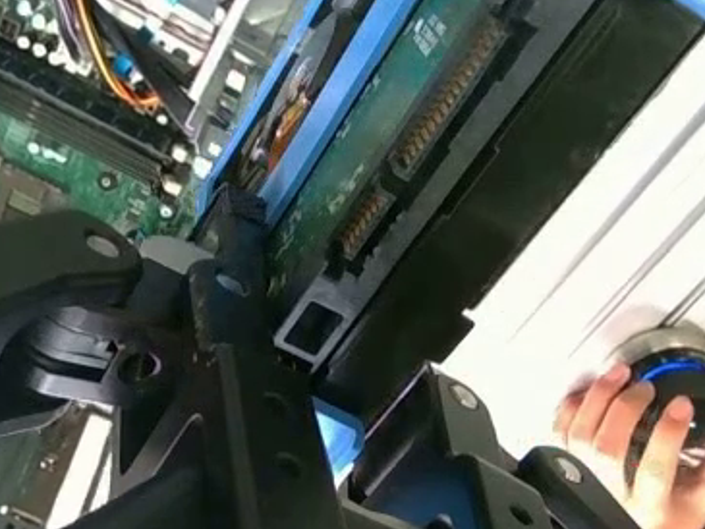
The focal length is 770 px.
<question>Is it more than 20 centimetres from the camera to the surface at (700, 12)? (yes/no)</question>
<answer>No</answer>
<question>Which is nearest the camera out of the surface at (201, 516) and the surface at (690, 477)?</question>
<answer>The surface at (201, 516)</answer>
<question>I want to know how far the surface at (694, 197) is from the camera. (in cm)</question>
<answer>47.7 centimetres</answer>
<question>Work out how far the surface at (396, 130) is from the camera's viewpoint. (in cm)</question>
<answer>12.3 centimetres</answer>
<question>Which lies at a shorter distance from the camera: the surface at (290, 159) or the surface at (238, 450)?</question>
<answer>The surface at (238, 450)</answer>
<question>Any idea how far the surface at (201, 516) is from the surface at (290, 159)? (in cm)</question>
<answer>9.6 centimetres</answer>
<question>What distance separates the surface at (396, 130) from the surface at (238, 450)? (in cm)</question>
<answer>6.2 centimetres</answer>
<question>What is the distance between the surface at (700, 12) and the surface at (690, 477), measured point to point? (in cm)</question>
<answer>47.6 centimetres</answer>
